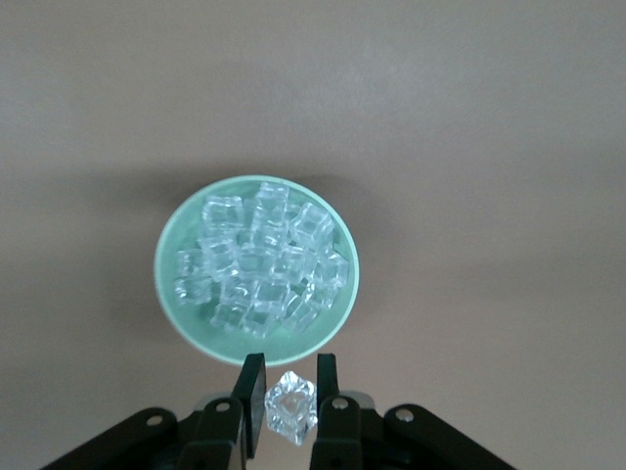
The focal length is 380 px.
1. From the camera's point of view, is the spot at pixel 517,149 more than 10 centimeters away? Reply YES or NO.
YES
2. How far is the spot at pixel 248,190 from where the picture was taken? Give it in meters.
0.247 meters
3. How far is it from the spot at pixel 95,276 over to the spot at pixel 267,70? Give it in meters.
0.209 meters
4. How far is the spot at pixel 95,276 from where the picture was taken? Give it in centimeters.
30.1 centimeters
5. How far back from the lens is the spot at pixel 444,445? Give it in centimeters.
9.6 centimeters
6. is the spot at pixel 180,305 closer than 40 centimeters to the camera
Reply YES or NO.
YES
